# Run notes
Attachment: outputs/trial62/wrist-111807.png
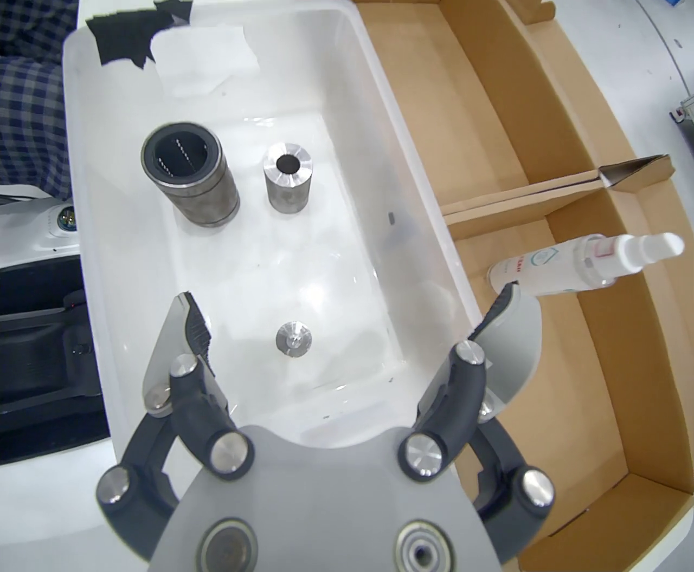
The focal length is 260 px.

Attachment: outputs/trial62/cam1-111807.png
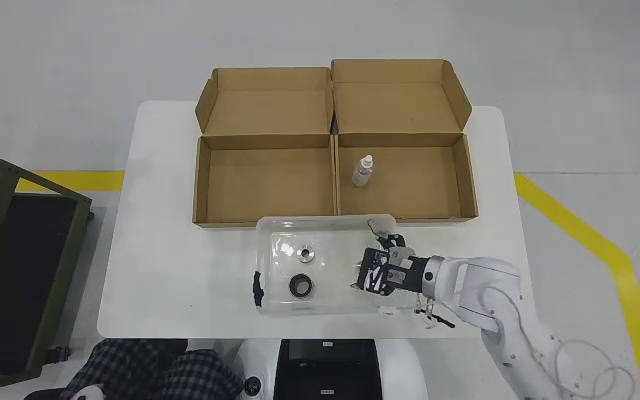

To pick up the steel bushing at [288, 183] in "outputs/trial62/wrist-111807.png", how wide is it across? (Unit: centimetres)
3.4
